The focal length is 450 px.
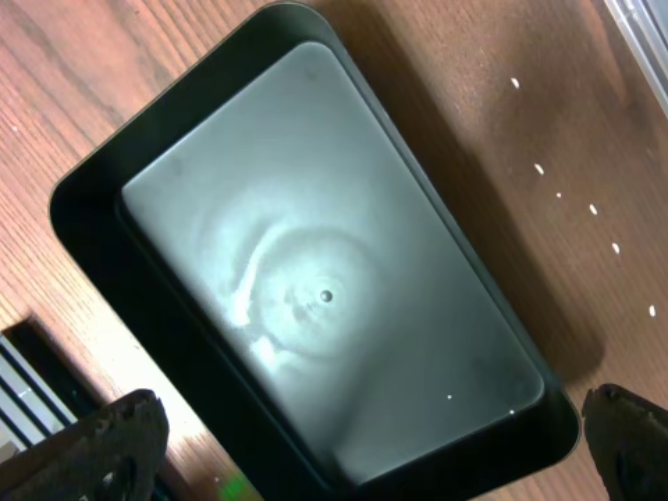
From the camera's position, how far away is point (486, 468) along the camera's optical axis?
0.257 metres

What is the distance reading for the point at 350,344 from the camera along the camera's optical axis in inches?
11.06

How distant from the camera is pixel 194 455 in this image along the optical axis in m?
0.334

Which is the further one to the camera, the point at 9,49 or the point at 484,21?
the point at 9,49

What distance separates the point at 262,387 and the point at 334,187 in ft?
0.468

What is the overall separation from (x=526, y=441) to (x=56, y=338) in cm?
32.1

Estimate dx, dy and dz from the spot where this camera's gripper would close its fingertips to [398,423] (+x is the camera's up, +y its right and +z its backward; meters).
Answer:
(-0.078, 0.035, -0.193)

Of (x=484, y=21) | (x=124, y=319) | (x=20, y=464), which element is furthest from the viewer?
(x=124, y=319)

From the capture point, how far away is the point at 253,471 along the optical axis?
0.282m

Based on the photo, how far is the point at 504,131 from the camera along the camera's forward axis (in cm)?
23.3

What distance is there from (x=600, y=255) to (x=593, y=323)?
0.133 feet

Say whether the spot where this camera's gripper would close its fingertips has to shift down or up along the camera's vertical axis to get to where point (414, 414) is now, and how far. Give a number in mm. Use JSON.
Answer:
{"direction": "down", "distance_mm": 70}

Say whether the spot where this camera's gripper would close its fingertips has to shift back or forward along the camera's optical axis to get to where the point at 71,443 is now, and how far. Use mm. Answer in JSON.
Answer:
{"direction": "back", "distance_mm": 19}

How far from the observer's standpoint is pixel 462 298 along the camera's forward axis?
258 mm

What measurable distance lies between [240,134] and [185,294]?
0.109m

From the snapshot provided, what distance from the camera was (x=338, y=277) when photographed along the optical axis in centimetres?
27.1

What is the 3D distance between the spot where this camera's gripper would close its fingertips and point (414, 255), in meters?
0.170

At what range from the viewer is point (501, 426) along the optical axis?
0.270m

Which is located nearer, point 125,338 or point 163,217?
point 163,217

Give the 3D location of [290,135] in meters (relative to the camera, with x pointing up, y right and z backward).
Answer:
(0.064, -0.024, -0.256)

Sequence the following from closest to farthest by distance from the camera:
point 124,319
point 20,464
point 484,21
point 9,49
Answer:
point 20,464 < point 484,21 < point 124,319 < point 9,49

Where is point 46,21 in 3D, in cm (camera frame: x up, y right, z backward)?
(13.3, -16.6, -27.4)

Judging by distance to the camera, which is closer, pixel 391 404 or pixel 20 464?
pixel 20 464

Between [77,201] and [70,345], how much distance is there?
0.398ft

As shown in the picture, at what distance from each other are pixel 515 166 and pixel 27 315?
339 millimetres

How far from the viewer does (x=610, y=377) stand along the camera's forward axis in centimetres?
25.3

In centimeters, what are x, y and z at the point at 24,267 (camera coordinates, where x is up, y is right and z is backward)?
(-1.2, -21.0, -32.3)
